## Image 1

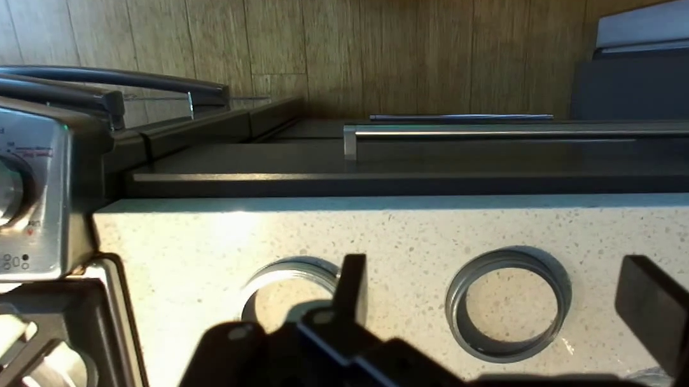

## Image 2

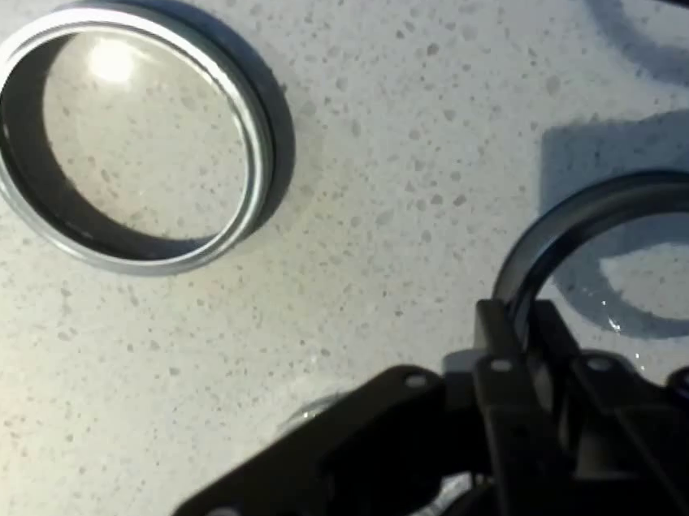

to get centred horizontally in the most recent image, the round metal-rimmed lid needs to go right.
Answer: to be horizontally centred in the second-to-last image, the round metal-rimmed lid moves left.
